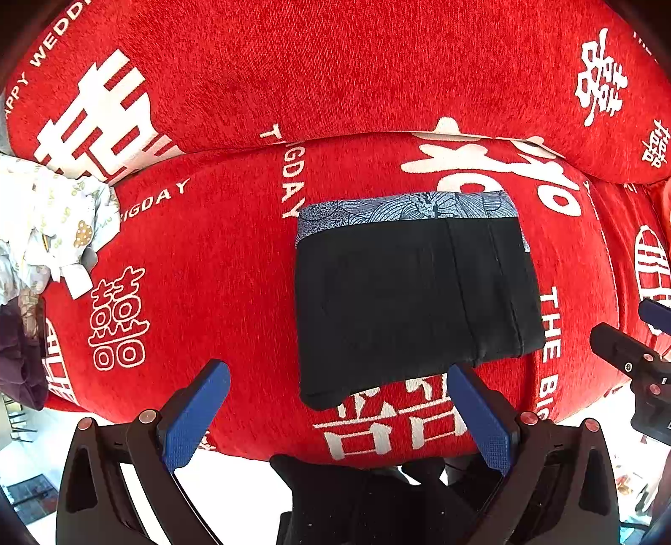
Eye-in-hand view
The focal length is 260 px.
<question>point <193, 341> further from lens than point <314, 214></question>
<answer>yep</answer>
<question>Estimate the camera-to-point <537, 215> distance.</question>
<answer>32.8 centimetres</answer>
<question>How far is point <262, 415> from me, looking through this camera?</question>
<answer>30.5 centimetres</answer>
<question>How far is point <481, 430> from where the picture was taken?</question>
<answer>7.3 centimetres</answer>
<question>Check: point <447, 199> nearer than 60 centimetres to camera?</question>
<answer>yep</answer>
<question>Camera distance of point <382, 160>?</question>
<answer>37.4 centimetres</answer>
